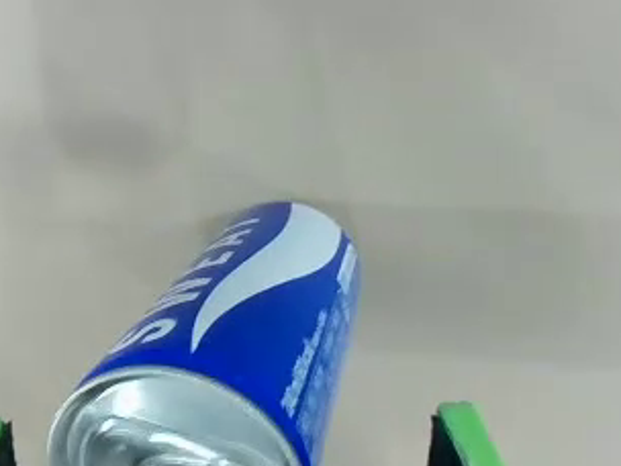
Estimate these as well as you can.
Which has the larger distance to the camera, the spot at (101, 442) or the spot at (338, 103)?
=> The spot at (338, 103)
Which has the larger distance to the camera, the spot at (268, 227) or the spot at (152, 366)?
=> The spot at (268, 227)
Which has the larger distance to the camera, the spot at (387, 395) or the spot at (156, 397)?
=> The spot at (387, 395)
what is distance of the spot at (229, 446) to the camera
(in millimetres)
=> 128 mm
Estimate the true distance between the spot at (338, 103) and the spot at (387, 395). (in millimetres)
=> 105 mm
